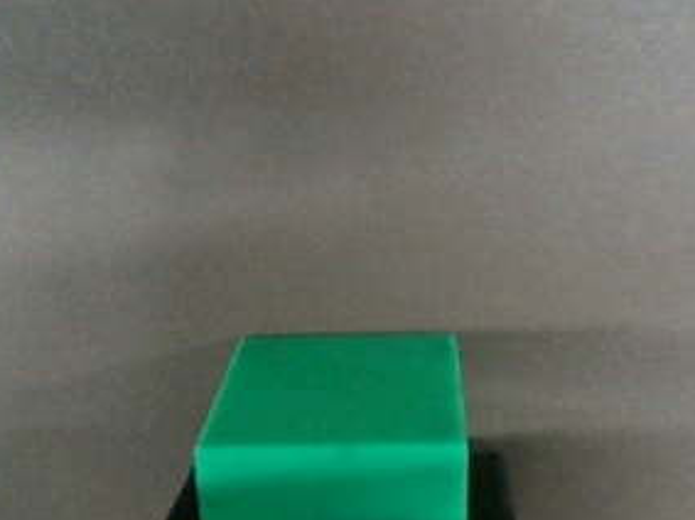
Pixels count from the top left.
How far off is the green cube near <332, 499> from whoever took this picture? Give it in cm.
12.7 cm
depth from camera for point <524, 150>
Give it in cm.
14.0 cm
point <33, 109> further than 10 cm from cam
Yes
